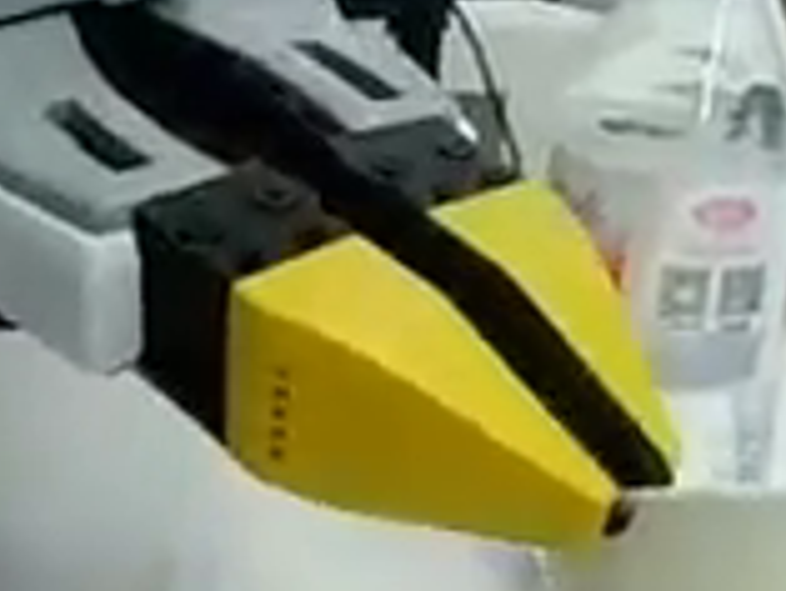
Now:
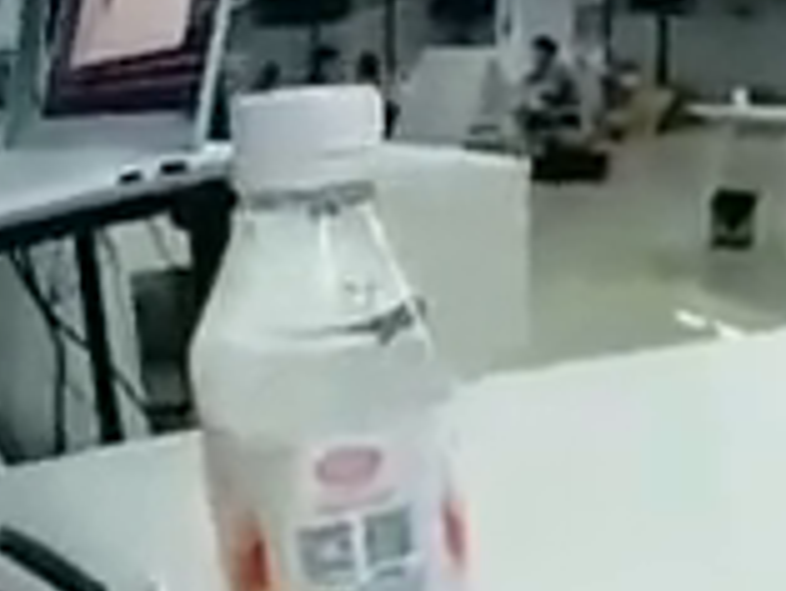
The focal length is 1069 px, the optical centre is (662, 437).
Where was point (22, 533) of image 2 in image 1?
moved
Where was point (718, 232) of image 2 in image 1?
out of view
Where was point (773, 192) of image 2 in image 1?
out of view
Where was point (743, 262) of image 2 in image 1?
out of view
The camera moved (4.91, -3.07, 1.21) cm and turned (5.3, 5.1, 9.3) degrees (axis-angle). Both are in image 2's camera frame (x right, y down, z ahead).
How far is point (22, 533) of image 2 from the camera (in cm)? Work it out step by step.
In image 1: it moved, so can't triangulate
Depth ~ 16.9 cm
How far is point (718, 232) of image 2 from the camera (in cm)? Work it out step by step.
In image 1: out of view, so can't triangulate
Depth ~ 464.8 cm
